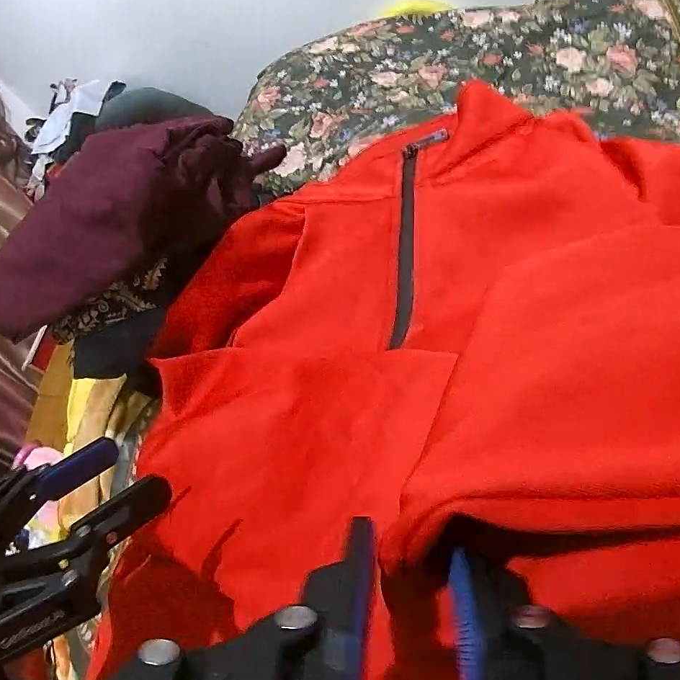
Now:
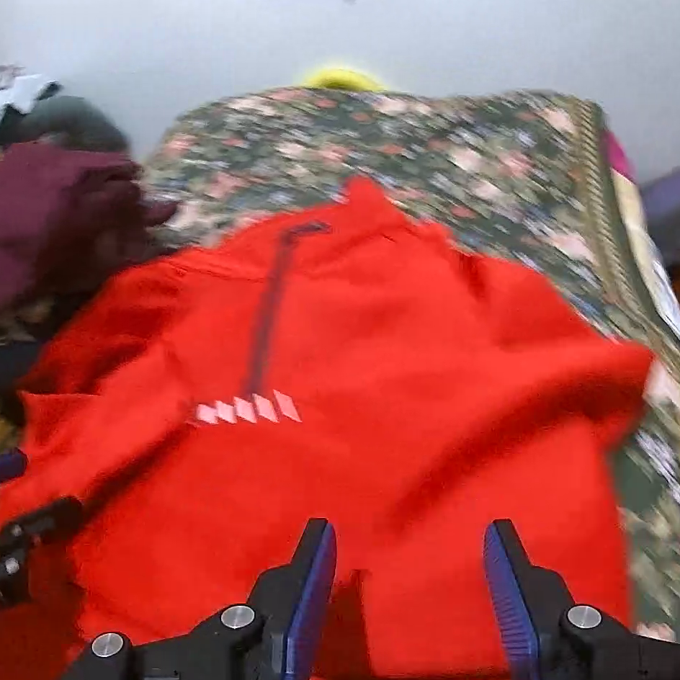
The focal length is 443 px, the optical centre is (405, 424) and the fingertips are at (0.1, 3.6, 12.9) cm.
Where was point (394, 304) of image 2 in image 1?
[539, 197]
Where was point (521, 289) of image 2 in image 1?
[675, 166]
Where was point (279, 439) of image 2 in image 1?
[436, 352]
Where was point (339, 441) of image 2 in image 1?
[502, 344]
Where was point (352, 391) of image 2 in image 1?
[509, 291]
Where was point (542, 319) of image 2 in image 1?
out of view
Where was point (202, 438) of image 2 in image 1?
[351, 366]
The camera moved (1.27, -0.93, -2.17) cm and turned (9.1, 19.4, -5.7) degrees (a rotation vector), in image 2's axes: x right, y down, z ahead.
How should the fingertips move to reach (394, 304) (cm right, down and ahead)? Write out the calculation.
In image 1: (539, 197)
Lens distortion: too large to triangulate
Depth by eye ≈ 24.5 cm
Right of the camera ≈ -0.7 cm
Down from the camera ≈ -6.8 cm
From the fingertips = (right, down, depth) - fingertips = (-0.7, -6.8, 24.5) - (0.1, 3.6, 12.9) = (-0.8, -10.4, 11.6) cm
Is that point where the fingertips would close? no
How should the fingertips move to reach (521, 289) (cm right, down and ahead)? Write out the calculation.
In image 1: (675, 166)
Lens distortion: too large to triangulate
Depth by eye ≈ 23.8 cm
Right of the camera ≈ 6.6 cm
Down from the camera ≈ -7.7 cm
From the fingertips = (right, down, depth) - fingertips = (6.6, -7.7, 23.8) - (0.1, 3.6, 12.9) = (6.5, -11.3, 10.9) cm
Is that point where the fingertips would close? no
